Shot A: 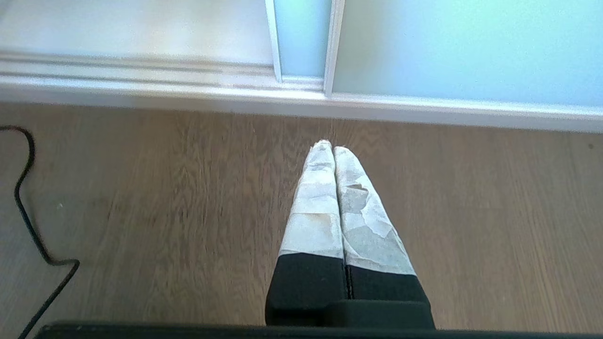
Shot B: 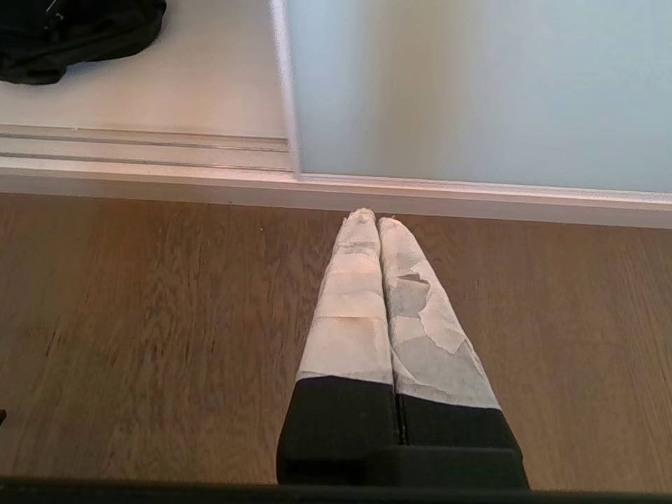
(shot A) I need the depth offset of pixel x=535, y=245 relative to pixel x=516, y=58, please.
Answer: About 4.1 inches.
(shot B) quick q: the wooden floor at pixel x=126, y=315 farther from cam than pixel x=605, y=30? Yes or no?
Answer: Yes.
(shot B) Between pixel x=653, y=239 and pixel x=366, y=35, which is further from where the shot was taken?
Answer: Pixel x=653, y=239.
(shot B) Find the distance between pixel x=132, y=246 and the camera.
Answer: About 30.4 inches.
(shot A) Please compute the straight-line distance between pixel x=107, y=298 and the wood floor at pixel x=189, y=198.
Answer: About 10.2 inches.
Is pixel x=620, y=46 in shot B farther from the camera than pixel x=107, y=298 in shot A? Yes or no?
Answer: No.
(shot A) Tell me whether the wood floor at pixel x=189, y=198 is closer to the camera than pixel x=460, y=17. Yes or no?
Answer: No.
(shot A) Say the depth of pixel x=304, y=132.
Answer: About 29.9 inches.
